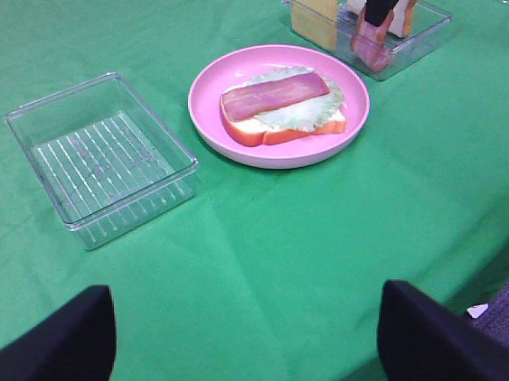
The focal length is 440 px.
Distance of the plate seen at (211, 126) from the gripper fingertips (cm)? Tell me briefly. The plate seen at (211, 126) sits 42.1 cm from the gripper's fingertips.
